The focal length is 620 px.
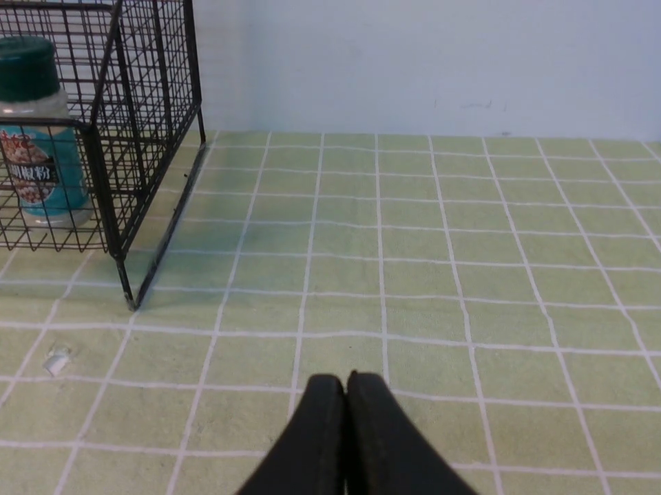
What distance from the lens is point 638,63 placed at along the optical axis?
52.4cm

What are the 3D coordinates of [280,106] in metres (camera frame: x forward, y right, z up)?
(0.557, -0.044, 0.125)

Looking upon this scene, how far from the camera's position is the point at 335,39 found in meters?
0.522

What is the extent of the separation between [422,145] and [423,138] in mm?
13

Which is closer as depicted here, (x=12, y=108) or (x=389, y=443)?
(x=389, y=443)

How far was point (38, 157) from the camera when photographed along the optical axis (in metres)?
0.353

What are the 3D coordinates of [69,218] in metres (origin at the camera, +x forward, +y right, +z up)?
(0.394, -0.164, 0.018)

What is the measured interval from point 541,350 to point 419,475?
286 millimetres

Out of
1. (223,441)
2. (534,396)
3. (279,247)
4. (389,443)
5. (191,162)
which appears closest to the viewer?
(389,443)

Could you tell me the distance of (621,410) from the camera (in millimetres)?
309

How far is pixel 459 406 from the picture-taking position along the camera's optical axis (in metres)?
0.310

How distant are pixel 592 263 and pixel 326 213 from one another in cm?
18.4

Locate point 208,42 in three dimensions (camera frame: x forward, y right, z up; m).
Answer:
(0.527, -0.102, 0.172)

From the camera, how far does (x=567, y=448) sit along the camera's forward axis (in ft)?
0.949

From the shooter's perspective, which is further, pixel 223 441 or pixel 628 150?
pixel 628 150

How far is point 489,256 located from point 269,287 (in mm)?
148

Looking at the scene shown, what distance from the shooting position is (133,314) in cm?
36.3

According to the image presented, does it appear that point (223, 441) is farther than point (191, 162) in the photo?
No

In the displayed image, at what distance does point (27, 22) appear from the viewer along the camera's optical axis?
20.38 inches

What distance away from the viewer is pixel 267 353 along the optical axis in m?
0.339

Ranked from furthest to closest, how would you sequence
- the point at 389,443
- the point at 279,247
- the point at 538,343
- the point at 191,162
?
the point at 191,162 > the point at 279,247 > the point at 538,343 > the point at 389,443

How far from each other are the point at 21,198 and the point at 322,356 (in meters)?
0.206

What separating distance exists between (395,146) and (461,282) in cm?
18.9
